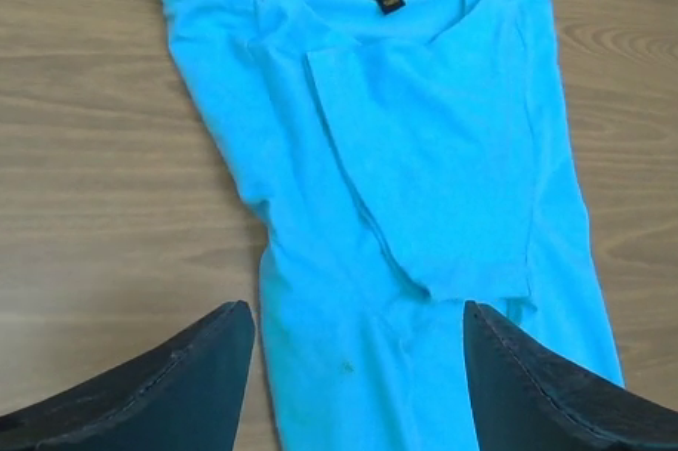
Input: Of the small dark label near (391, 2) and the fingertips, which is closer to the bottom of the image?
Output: The fingertips are closer to the bottom edge than the small dark label near (391, 2).
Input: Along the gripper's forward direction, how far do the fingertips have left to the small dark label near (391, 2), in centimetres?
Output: I'd say 26.4 cm.
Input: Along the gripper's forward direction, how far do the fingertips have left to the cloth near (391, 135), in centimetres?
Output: I'd say 18.9 cm.
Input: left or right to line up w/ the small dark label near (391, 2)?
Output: It's right for the small dark label near (391, 2).
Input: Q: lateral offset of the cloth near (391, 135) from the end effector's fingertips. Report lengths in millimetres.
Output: Looks like 13 mm to the right.
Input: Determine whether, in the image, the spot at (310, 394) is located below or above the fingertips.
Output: The spot at (310, 394) appears below the fingertips in the image.
